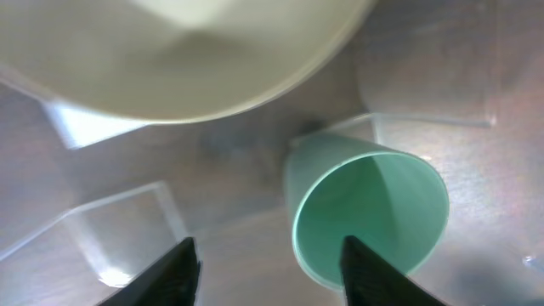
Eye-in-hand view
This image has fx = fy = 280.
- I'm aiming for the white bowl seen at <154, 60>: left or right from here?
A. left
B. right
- A. left
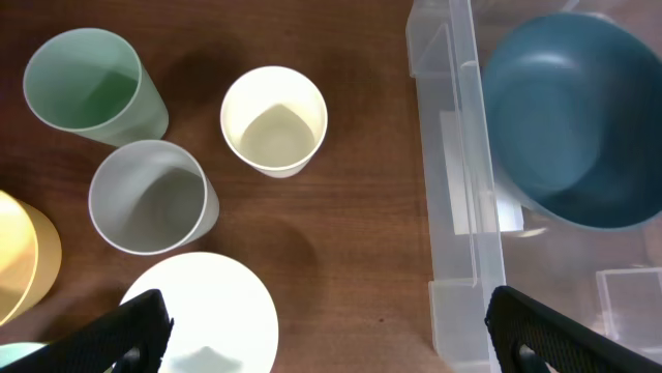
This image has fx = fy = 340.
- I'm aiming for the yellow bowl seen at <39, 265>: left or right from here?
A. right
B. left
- B. left
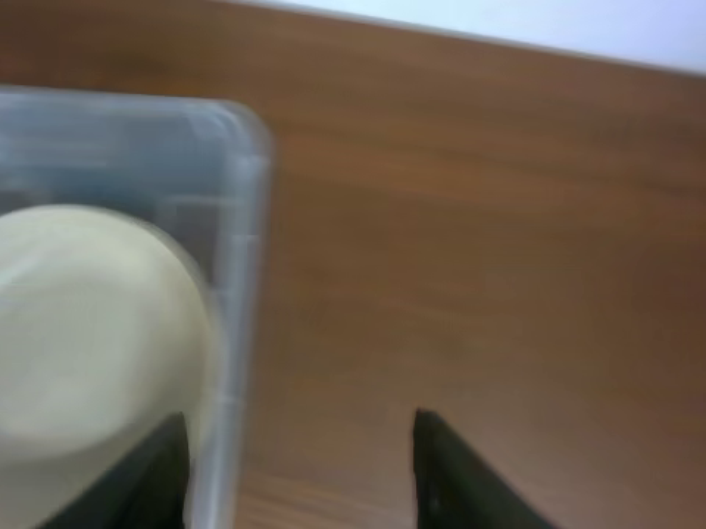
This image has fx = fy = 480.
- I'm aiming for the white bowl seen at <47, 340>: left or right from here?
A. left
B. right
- A. left
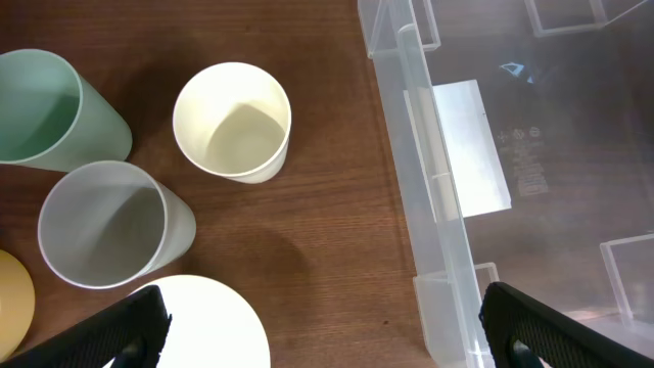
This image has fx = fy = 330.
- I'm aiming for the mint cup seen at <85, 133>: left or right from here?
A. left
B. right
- A. left
